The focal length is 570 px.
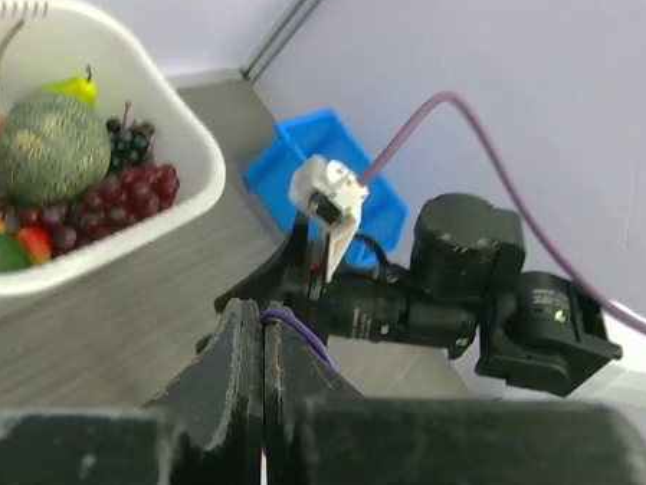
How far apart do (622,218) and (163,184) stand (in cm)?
61.8

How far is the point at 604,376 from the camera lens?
1.327 ft

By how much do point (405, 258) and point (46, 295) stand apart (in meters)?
0.599

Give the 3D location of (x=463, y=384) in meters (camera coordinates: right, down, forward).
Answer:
(0.226, 0.230, 0.933)

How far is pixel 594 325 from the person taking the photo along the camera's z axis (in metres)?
0.410

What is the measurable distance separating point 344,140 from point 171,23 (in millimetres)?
307

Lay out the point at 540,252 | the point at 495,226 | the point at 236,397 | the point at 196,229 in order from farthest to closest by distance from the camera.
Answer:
the point at 540,252, the point at 196,229, the point at 495,226, the point at 236,397

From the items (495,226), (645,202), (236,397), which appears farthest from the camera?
(645,202)

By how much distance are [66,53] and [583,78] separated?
652mm

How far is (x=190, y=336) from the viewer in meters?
0.641

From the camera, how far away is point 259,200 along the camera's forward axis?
33.18 inches

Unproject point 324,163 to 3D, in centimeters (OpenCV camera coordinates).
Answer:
(0.0, -5.3, 38.1)

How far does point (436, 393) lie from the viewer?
877 mm

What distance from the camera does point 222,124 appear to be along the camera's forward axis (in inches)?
34.89

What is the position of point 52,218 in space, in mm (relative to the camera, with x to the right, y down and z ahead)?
(-252, -23, 506)

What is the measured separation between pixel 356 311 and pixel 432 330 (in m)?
0.056

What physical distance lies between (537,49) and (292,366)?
809mm

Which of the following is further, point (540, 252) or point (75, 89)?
point (540, 252)

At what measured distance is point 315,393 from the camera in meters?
0.085

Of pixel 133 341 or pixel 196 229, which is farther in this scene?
pixel 196 229

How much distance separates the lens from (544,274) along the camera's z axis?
1.421 feet

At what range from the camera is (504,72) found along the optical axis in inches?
32.40

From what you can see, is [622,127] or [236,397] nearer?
[236,397]
